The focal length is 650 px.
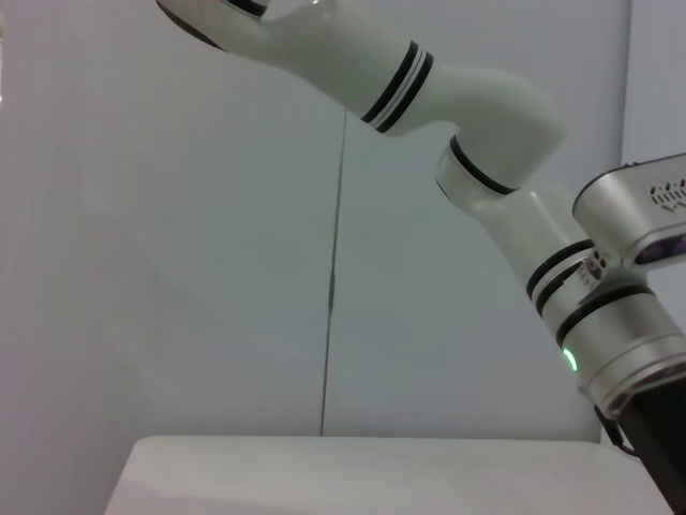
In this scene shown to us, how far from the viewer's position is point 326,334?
803mm

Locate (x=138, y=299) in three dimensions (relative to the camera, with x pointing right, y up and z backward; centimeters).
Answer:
(-24.6, -4.7, -75.9)

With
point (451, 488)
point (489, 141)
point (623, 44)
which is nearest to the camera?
point (489, 141)

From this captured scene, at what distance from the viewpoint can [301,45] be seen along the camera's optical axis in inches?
14.66

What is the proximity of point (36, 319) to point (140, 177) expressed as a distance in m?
0.198

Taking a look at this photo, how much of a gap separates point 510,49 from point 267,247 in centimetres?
38.3

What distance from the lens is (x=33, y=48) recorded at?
71.2 centimetres

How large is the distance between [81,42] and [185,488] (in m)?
0.487

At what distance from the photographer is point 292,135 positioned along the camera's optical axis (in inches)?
30.32

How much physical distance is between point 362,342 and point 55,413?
36.8 centimetres

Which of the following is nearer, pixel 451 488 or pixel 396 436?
pixel 451 488

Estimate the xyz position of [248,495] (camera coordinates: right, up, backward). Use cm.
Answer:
(-9.6, -22.2, -61.5)

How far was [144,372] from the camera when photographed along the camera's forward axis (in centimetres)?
76.9

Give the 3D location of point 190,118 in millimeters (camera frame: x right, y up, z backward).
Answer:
(-184, 162, -749)

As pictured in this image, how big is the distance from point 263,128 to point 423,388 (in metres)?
0.383

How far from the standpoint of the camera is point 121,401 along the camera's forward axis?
76.8 cm

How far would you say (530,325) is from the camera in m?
0.850

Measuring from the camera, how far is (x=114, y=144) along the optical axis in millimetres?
737

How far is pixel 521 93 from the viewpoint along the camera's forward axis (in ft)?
1.361

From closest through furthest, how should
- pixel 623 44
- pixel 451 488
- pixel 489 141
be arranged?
pixel 489 141 → pixel 451 488 → pixel 623 44

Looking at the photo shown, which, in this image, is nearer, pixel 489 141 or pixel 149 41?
pixel 489 141

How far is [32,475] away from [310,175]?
0.476m
